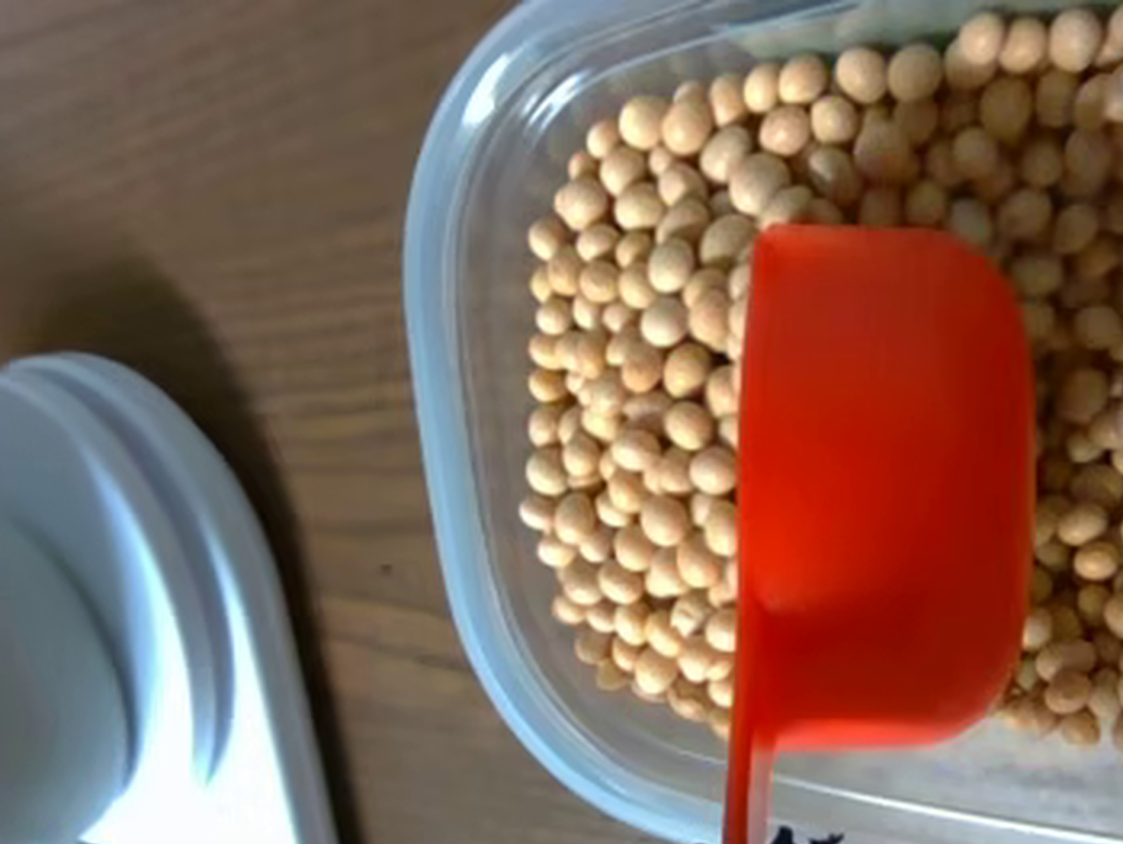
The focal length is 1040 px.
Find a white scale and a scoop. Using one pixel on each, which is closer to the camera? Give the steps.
White scale: pixel (56, 447), depth: about 27.0 cm
Scoop: pixel (890, 380), depth: about 10.4 cm
Compare the depths: 10.4 < 27.0
Closer to the camera: scoop
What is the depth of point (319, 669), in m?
0.299
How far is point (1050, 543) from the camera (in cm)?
13.5
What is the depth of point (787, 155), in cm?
13.6
